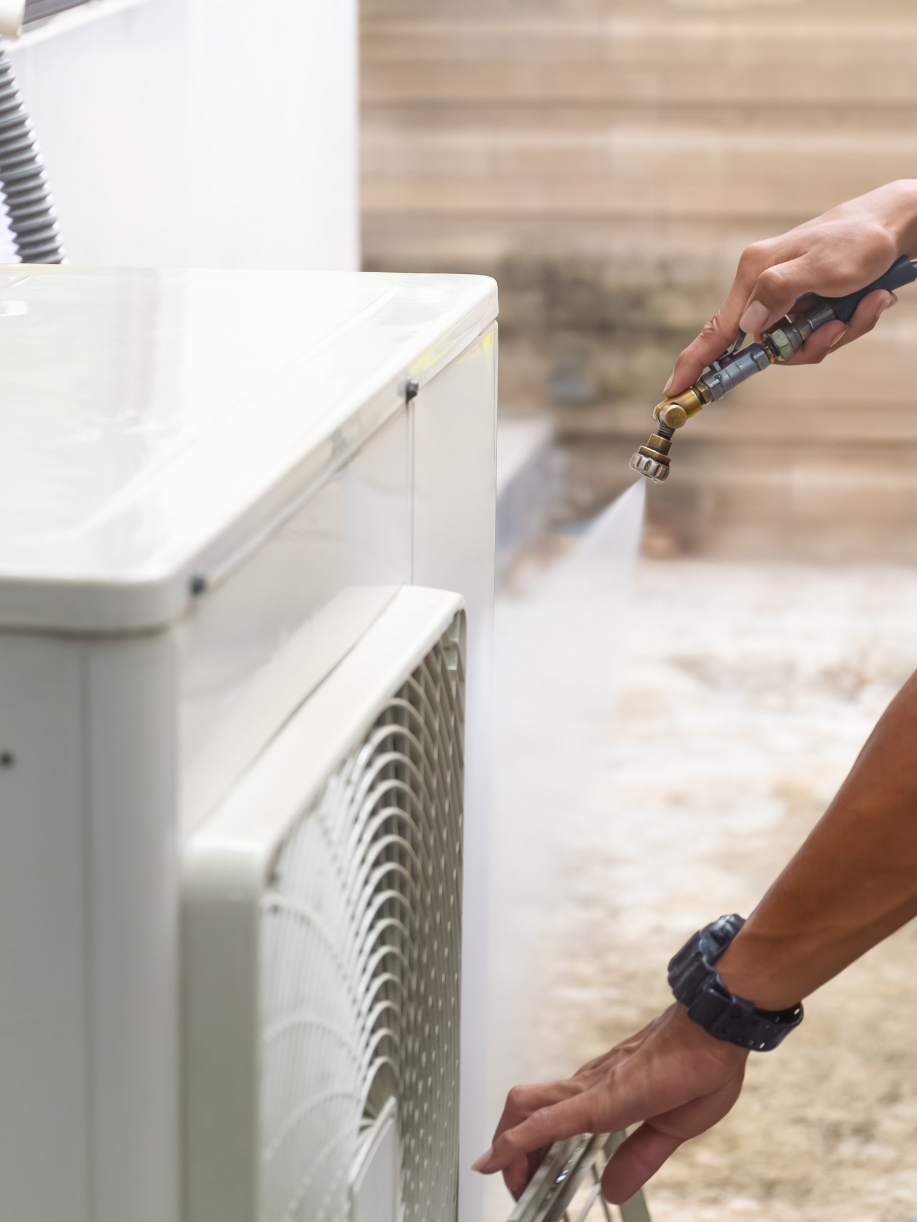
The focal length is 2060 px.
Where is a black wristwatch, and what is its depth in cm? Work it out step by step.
Position in the image: (719, 999)
Edges: (685, 944), (772, 1049)
Apparent span = √((772 − 685)² + (1049 − 944)²) = 136 px
True span ≈ 7.0 cm
Distance from the camera = focal length × true span / apparent span = 2060 × 7.0 / 136 = 106.0 cm
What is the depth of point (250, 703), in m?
0.833
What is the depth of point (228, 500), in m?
0.808
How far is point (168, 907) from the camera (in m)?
0.783
